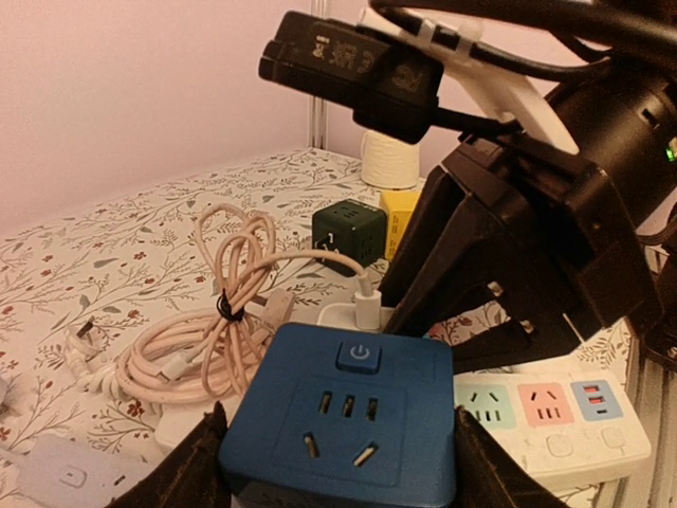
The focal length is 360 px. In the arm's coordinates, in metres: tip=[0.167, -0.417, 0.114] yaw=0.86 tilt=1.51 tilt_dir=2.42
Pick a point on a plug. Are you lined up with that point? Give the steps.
Plug: pixel (344, 418)
Going straight down, the gripper lands at: (336, 431)
Offset right in the image ≈ 0.001 m
Offset up in the image ≈ -0.002 m
Image right, in the arm's axes = (cos(yaw), sin(yaw)) = (cos(0.86), sin(0.86)) = (0.652, 0.758)
Image up, in the arm's axes = (-sin(yaw), cos(yaw)) = (-0.758, 0.652)
Move = offset right × image right + offset up × image up = 0.001 × (0.652, 0.758) + (-0.002) × (-0.758, 0.652) = (0.002, -0.001) m
Target = tip + move = (0.167, -0.417) + (0.002, -0.001) = (0.169, -0.418) m
Distance to move = √(0.002² + (-0.001)²) = 0.002 m
Lined up (within 0.02 m)? 0.002 < 0.02, so yes
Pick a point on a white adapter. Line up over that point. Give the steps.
White adapter: pixel (65, 473)
Going straight down, the gripper lands at: (336, 431)
Offset right in the image ≈ -0.140 m
Offset up in the image ≈ -0.002 m
Image right, in the arm's axes = (cos(yaw), sin(yaw)) = (cos(0.86), sin(0.86)) = (0.652, 0.758)
Image up, in the arm's axes = (-sin(yaw), cos(yaw)) = (-0.758, 0.652)
Move = offset right × image right + offset up × image up = -0.140 × (0.652, 0.758) + (-0.002) × (-0.758, 0.652) = (-0.090, -0.107) m
Target = tip + move = (0.167, -0.417) + (-0.090, -0.107) = (0.077, -0.524) m
Distance to move = √((-0.090)² + (-0.107)²) = 0.140 m
Already lined up (within 0.02 m)? 0.140 ≥ 0.02, so no
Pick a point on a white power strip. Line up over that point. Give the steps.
White power strip: pixel (567, 425)
Going straight down, the gripper lands at: (336, 431)
Offset right in the image ≈ 0.142 m
Offset up in the image ≈ 0.038 m
Image right, in the arm's axes = (cos(yaw), sin(yaw)) = (cos(0.86), sin(0.86)) = (0.652, 0.758)
Image up, in the arm's axes = (-sin(yaw), cos(yaw)) = (-0.758, 0.652)
Move = offset right × image right + offset up × image up = 0.142 × (0.652, 0.758) + 0.038 × (-0.758, 0.652) = (0.064, 0.132) m
Target = tip + move = (0.167, -0.417) + (0.064, 0.132) = (0.231, -0.285) m
Distance to move = √(0.064² + 0.132²) = 0.147 m
Already lined up (within 0.02 m)? 0.147 ≥ 0.02, so no
